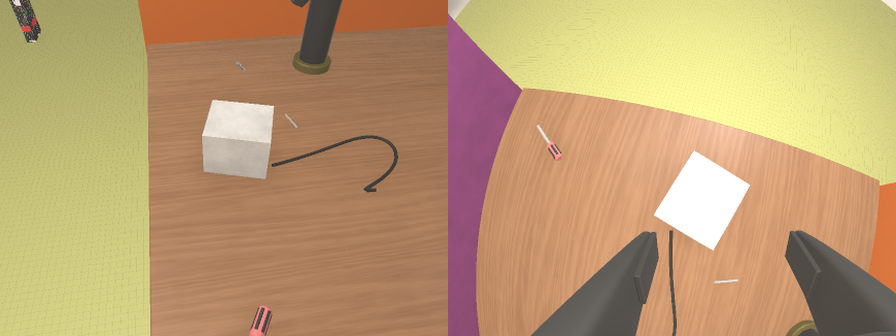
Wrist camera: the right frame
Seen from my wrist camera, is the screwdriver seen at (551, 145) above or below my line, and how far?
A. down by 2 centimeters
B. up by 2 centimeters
B

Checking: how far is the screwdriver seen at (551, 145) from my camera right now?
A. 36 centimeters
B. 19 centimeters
A

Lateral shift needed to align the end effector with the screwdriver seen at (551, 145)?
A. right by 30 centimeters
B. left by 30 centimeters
B

